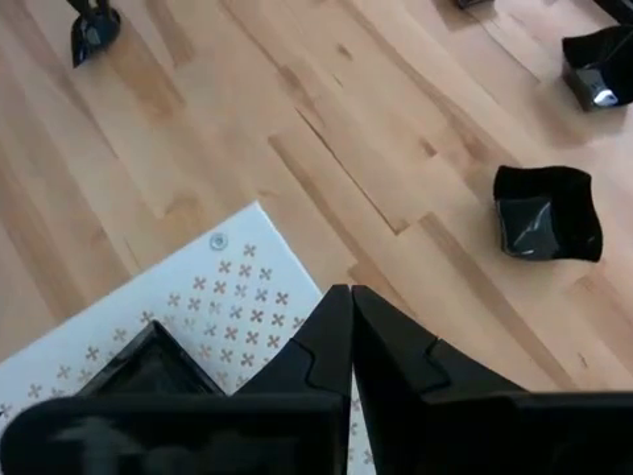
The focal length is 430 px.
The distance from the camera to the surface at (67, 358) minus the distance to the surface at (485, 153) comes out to -20cm.
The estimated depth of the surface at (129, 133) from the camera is 44cm.
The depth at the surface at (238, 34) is 47cm.
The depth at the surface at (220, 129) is 44cm.
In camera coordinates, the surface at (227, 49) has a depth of 47cm.
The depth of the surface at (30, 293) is 39cm.
